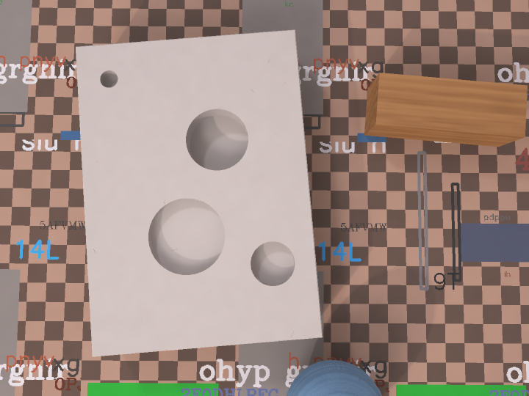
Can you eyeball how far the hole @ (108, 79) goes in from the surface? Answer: 0.7 centimetres
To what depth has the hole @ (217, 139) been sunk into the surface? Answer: 1.5 centimetres
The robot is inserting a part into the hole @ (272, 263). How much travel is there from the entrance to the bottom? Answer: 0.8 centimetres
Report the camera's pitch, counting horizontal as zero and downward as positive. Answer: 86 degrees
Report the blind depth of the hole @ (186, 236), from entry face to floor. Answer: 0.6 centimetres
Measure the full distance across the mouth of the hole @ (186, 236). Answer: 4.3 centimetres
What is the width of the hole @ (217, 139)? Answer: 3.5 centimetres
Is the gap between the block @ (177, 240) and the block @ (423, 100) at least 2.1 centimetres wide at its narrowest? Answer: yes
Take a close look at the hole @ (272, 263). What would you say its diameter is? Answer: 2.5 centimetres
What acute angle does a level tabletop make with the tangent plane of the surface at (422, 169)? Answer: 0 degrees
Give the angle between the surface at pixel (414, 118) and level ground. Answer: 0 degrees
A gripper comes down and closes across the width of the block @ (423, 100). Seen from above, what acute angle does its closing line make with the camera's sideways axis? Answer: 88 degrees
